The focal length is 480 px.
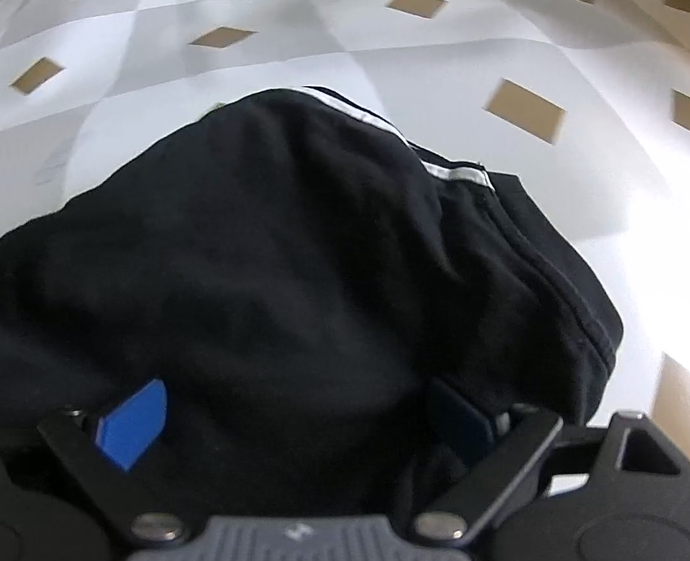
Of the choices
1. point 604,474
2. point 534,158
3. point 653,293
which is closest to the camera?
point 604,474

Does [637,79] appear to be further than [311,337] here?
Yes

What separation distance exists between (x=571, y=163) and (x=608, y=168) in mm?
26

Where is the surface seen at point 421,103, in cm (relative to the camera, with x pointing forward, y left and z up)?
(25.0, -4.4, 9.7)

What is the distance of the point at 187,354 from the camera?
129 millimetres

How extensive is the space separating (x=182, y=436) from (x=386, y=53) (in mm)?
269

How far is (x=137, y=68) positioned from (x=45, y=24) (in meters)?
0.185

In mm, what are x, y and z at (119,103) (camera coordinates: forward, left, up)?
(256, 136, 109)

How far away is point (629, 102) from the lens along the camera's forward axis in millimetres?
285

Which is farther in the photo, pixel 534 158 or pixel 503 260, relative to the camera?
pixel 534 158

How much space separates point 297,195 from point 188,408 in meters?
0.074

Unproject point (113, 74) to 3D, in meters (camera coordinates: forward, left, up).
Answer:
(0.326, 0.183, 0.166)

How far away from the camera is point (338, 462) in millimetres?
129

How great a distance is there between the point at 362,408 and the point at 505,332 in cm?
4.8

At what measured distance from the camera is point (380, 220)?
0.145m

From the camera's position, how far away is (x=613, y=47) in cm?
32.4

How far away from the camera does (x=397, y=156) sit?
0.498 feet

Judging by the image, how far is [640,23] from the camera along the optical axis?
1.153ft

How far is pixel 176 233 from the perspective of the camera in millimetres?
137

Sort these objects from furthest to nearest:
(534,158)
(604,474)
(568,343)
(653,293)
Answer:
(534,158) → (653,293) → (568,343) → (604,474)

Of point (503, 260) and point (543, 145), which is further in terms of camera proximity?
point (543, 145)

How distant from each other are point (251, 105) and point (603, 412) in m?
0.174

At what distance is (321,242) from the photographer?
0.148 m
